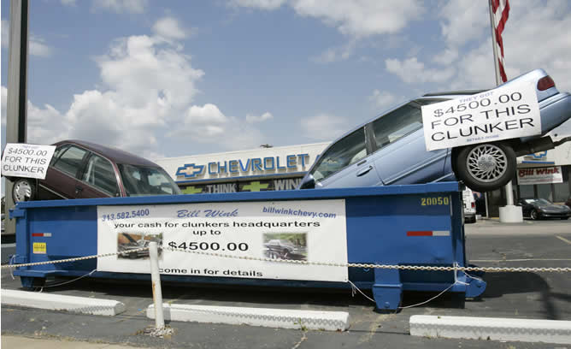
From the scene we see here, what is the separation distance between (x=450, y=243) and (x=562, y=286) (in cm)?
258

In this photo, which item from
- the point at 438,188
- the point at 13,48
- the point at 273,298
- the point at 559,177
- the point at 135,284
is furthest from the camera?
the point at 559,177

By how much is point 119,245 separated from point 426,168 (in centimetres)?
446

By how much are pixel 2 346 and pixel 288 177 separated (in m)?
24.3

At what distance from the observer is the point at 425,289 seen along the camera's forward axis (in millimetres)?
4773

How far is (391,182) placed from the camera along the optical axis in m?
5.72

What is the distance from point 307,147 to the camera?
27547mm

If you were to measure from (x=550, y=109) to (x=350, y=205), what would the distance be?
9.31 feet

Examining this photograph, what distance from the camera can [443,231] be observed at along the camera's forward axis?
4.59 meters

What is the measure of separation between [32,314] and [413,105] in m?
5.79

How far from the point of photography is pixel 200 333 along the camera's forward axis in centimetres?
425

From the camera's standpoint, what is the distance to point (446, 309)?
4.88 metres

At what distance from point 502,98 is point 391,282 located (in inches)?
108

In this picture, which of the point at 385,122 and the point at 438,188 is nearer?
the point at 438,188

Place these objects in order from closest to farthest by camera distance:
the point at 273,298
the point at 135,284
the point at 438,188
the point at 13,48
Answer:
the point at 438,188, the point at 273,298, the point at 135,284, the point at 13,48

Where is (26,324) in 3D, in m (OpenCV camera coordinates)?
(-3.03, 1.75, 4.79)

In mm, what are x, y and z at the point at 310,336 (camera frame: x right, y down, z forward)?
(248, 1593, 4031)

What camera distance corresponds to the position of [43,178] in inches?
281

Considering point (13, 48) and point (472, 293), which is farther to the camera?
point (13, 48)

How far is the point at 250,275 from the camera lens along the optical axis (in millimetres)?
5242

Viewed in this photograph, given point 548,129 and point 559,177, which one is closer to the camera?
point 548,129

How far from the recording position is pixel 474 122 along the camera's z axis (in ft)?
17.2

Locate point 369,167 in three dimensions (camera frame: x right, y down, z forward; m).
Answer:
(1.21, -0.10, 5.90)
